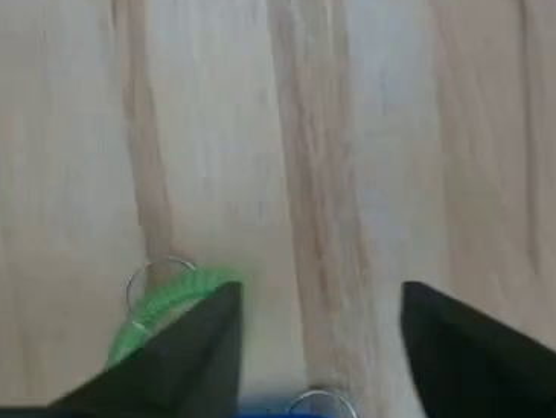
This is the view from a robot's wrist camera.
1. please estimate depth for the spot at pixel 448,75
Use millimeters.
approx. 143 mm
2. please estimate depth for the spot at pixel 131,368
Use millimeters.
approx. 67 mm
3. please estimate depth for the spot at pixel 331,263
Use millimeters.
approx. 150 mm
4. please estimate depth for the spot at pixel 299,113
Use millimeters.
approx. 147 mm
